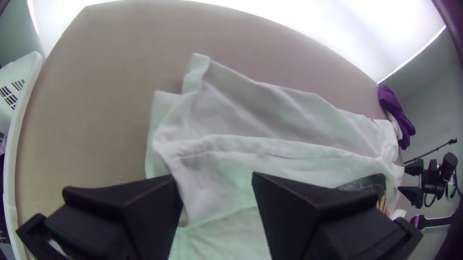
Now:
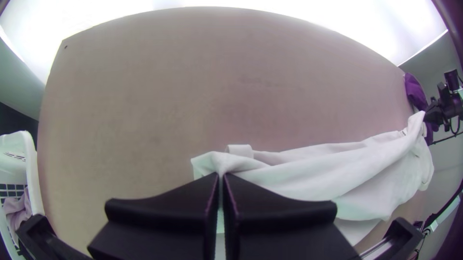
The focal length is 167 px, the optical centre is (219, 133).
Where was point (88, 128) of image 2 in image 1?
[92, 53]
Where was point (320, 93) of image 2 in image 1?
[274, 61]
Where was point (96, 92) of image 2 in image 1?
[105, 34]
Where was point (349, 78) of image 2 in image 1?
[306, 61]
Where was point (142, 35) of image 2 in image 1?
[146, 10]
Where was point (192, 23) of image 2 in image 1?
[182, 8]
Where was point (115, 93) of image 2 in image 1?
[119, 36]
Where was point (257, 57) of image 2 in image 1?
[224, 31]
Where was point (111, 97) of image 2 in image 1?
[116, 37]
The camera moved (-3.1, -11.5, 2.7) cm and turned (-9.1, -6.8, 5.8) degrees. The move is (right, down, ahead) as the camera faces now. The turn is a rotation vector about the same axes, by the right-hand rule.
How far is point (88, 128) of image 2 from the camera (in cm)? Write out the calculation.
Same point in image 1: (92, 53)
Lens distortion: too large to triangulate
Depth by eye: about 13.7 cm
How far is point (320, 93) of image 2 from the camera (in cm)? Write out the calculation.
Same point in image 1: (274, 61)
Lens distortion: too large to triangulate
Depth by eye: about 18.9 cm
